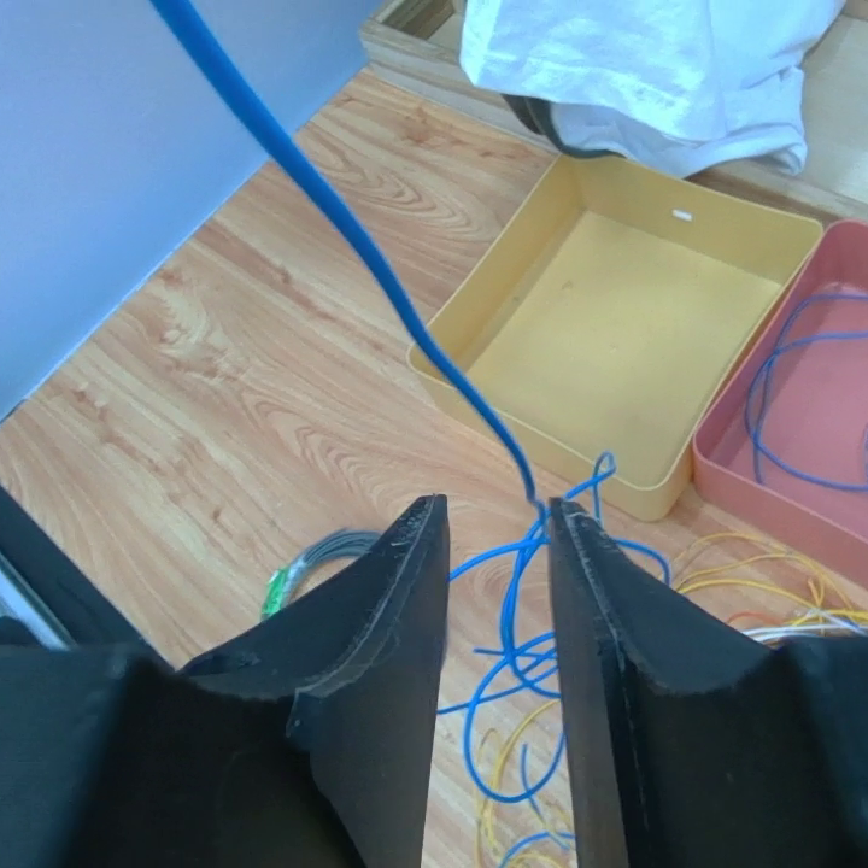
Q1. If the photo were flipped vertically, which side would the yellow tray near column 594, row 327 be on, right or left?
A1. Right

Q2. Pulling the yellow tray near column 594, row 327 toward the side edge of the photo it's closest to: right or left?
A2. Right

